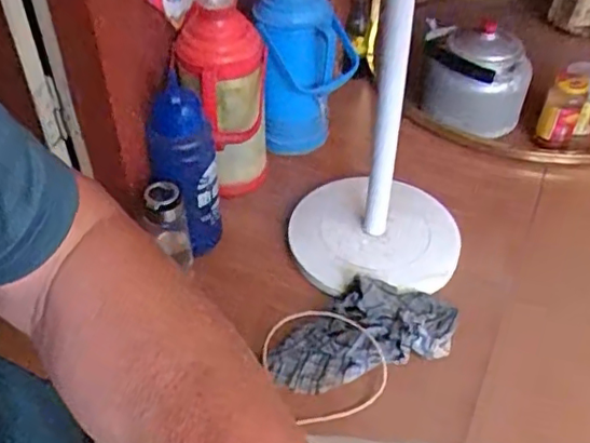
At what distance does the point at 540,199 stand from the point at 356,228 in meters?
0.393

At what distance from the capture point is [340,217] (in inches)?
43.85

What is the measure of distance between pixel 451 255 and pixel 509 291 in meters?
0.123

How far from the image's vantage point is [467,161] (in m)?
1.290

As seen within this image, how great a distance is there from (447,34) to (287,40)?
34.2 centimetres

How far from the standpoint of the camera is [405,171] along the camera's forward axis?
1.321 meters

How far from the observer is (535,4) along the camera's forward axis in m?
1.830

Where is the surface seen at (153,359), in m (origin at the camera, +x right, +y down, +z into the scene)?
(-0.063, 0.061, 0.279)

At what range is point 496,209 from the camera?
48.68 inches

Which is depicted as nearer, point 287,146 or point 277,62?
point 277,62

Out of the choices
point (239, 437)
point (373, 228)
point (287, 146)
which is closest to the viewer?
point (239, 437)

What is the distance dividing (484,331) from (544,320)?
9.7 centimetres

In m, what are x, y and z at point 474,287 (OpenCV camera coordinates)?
(0.313, 0.116, 1.117)

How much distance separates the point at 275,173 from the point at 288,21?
0.992 feet

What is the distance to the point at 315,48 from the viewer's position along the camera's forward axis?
3.764ft

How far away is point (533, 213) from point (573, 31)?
2.150 feet

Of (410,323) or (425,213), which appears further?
(425,213)

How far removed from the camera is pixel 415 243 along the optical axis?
42.86 inches

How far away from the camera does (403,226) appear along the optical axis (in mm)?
1129

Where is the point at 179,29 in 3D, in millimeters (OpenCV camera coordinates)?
(-186, -308, 1032)

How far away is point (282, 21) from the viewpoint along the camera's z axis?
1.140 metres

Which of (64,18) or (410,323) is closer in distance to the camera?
(64,18)

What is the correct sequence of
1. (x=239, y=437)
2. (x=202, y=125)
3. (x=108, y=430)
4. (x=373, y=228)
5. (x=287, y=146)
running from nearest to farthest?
(x=239, y=437) < (x=108, y=430) < (x=202, y=125) < (x=373, y=228) < (x=287, y=146)
